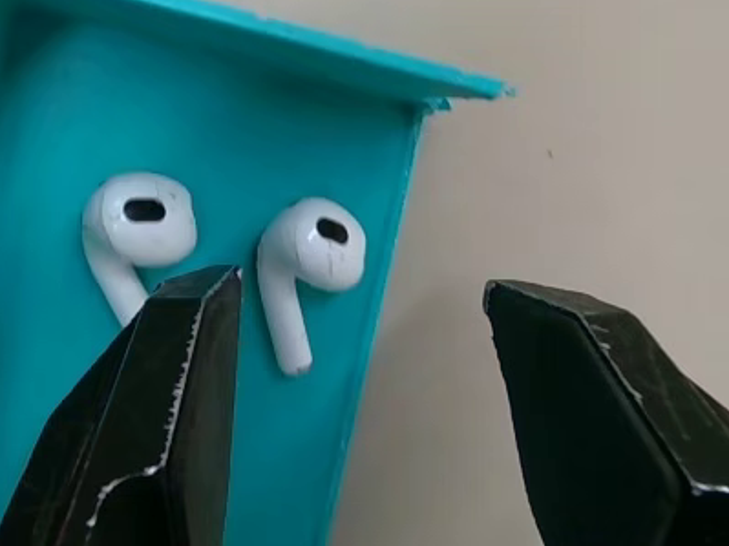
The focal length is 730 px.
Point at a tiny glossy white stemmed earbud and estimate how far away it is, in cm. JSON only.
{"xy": [315, 243], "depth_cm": 11.9}
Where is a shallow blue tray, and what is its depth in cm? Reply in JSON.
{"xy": [72, 79], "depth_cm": 11.4}
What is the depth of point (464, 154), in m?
0.130
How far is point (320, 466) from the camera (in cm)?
13.1
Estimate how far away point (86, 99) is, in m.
0.115
